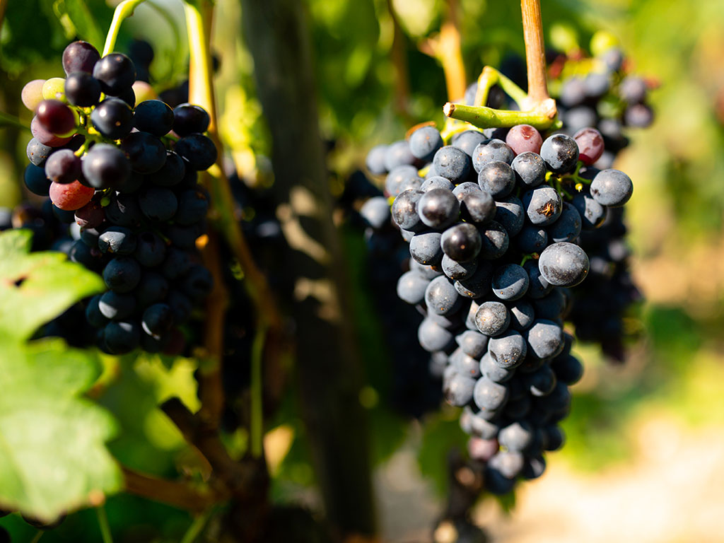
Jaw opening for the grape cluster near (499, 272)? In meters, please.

0.07 m.

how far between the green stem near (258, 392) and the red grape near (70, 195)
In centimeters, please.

13 cm.

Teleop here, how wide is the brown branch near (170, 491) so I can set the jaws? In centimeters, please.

1 cm.

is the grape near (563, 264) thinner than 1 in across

Yes.

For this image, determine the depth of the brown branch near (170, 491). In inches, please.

12 in.

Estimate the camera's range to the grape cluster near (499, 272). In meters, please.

0.26 m.

